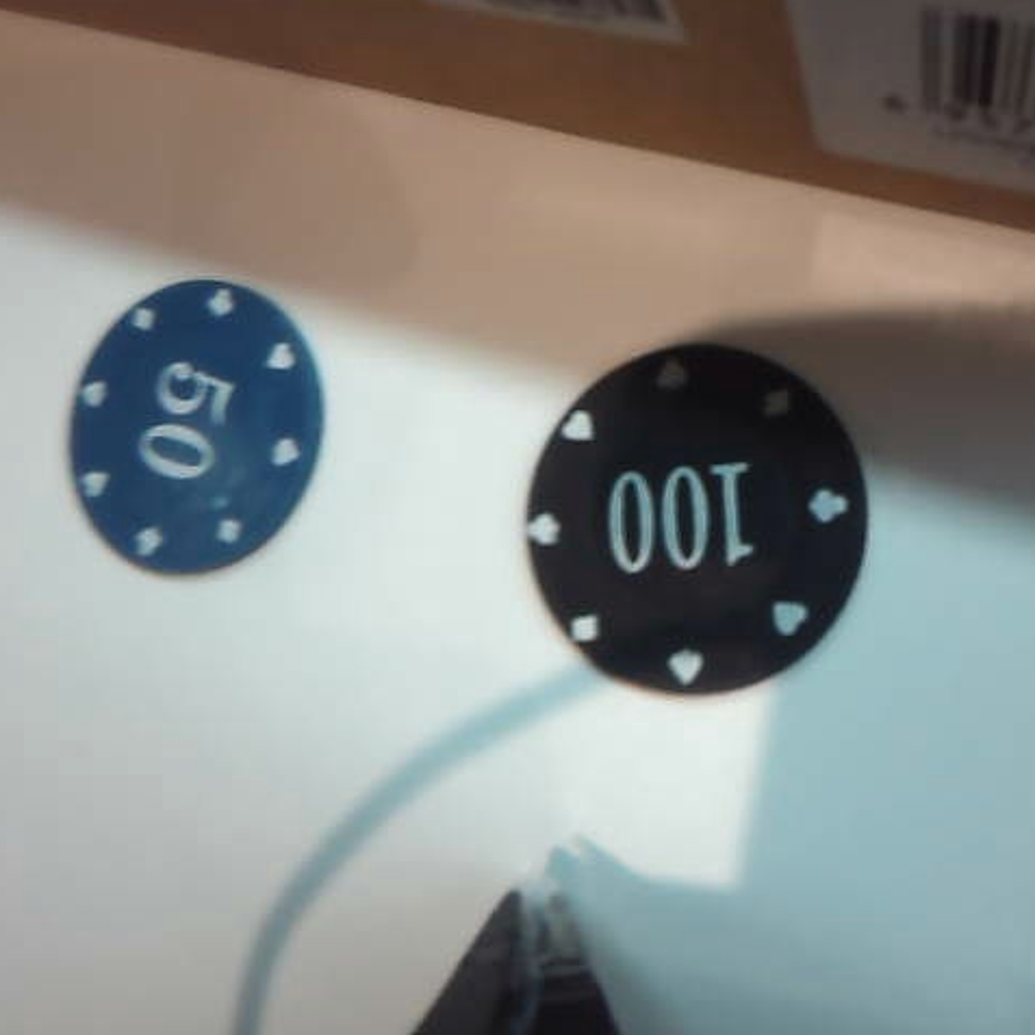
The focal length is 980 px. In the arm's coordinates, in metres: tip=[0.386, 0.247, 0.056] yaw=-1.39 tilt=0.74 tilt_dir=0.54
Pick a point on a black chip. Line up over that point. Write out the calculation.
Black chip: at (699, 517)
Where the gripper would land: (589, 862)
Offset right in the image ~ 0.013 m
Offset up in the image ~ 0.038 m
Image right, in the arm's axes = (cos(yaw), sin(yaw)) = (cos(-1.39), sin(-1.39)) = (0.180, -0.984)
Image up, in the arm's axes = (-sin(yaw), cos(yaw)) = (0.984, 0.180)
Move = offset right * image right + offset up * image up = 0.013 * (0.180, -0.984) + 0.038 * (0.984, 0.180) = (0.040, -0.006) m
Target = tip + move = (0.386, 0.247) + (0.040, -0.006) = (0.426, 0.241) m
Length of the move = sqrt(0.040**2 + (-0.006)**2) = 0.040 m
Already lined up (within 0.02 m)? 0.040 >= 0.02, so no
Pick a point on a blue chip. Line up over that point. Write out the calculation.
Blue chip: at (194, 424)
Where the gripper would land: (589, 862)
Offset right in the image ~ -0.055 m
Offset up in the image ~ 0.052 m
Image right, in the arm's axes = (cos(yaw), sin(yaw)) = (cos(-1.39), sin(-1.39)) = (0.180, -0.984)
Image up, in the arm's axes = (-sin(yaw), cos(yaw)) = (0.984, 0.180)
Move = offset right * image right + offset up * image up = -0.055 * (0.180, -0.984) + 0.052 * (0.984, 0.180) = (0.041, 0.063) m
Target = tip + move = (0.386, 0.247) + (0.041, 0.063) = (0.427, 0.310) m
Length of the move = sqrt(0.041**2 + 0.063**2) = 0.075 m
Already lined up (within 0.02 m)? 0.075 >= 0.02, so no
